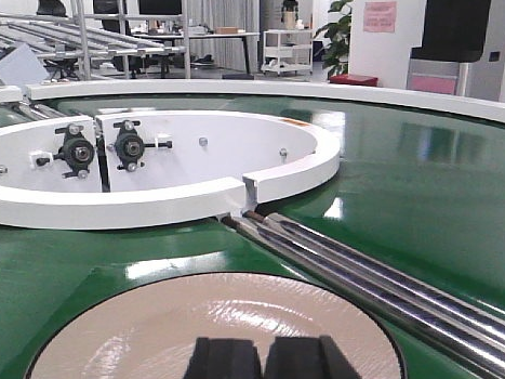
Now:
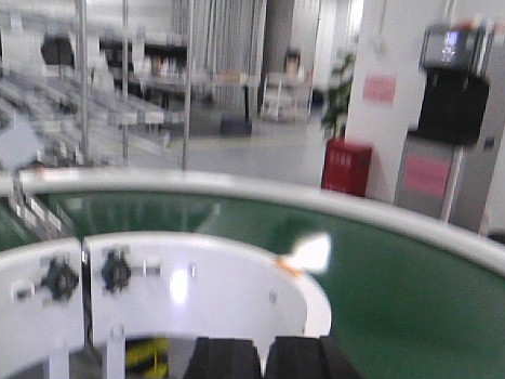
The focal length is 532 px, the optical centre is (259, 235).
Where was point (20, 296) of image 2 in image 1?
[39, 163]
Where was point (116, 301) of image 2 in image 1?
[132, 177]
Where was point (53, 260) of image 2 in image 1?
[67, 128]
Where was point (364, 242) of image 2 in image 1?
[373, 113]
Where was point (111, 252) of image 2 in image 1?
[122, 124]
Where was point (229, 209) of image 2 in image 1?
[238, 103]
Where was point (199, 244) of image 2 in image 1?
[207, 112]
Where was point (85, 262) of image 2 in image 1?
[99, 138]
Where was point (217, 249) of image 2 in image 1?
[227, 116]
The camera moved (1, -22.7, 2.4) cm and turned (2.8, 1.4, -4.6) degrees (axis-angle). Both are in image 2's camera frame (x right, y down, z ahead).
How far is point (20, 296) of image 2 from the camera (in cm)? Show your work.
Match in image 1: (39, 163)
Lens distortion: small
Corrected for the turn = (39, 163) rotated by (-2.8, -1.4, 4.6) degrees = (31, 171)
Shift in y = 171 - 296 = -125 px
Pixels from centre = 171 - 235 = -64 px
Depth = (focal length × move down - pixels from centre × move ahead) / shift = (532 × (-22.7) - (-64) × 2.4) / (-125) = (-12076.4 - (-153.6)) / (-125) = -11922.8 / (-125) = 95.4 cm
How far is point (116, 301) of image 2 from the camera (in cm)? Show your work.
Match in image 1: (132, 177)
Lens distortion: small
Corrected for the turn = (132, 177) rotated by (-2.8, -1.4, 4.6) degrees = (123, 192)
Shift in y = 192 - 301 = -109 px
Pixels from centre = 192 - 235 = -43 px
Depth = (focal length × move down - pixels from centre × move ahead) / shift = (532 × (-22.7) - (-43) × 2.4) / (-109) = (-12076.4 - (-103.2)) / (-109) = -11973.2 / (-109) = 109.8 cm
